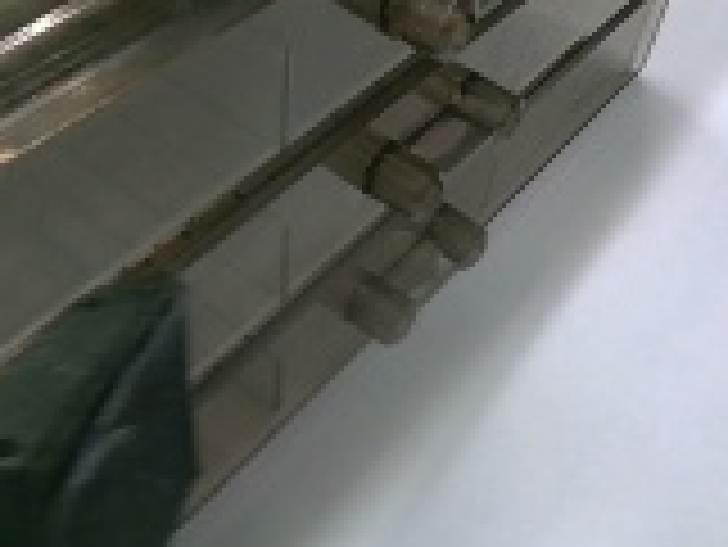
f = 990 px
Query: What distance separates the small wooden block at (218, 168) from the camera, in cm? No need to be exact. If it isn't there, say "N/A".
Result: N/A
Query: What's the distance from my viewpoint to the spot at pixel (400, 47), in cm? No need to be exact.
Result: 15
Query: how far is it the spot at pixel (336, 404) to the spot at pixel (88, 531)
I need it in cm. No need to be exact.
Result: 13
Query: Give the pixel coordinates of the box. If it isn't there, say "N/A".
Result: (15, 70)
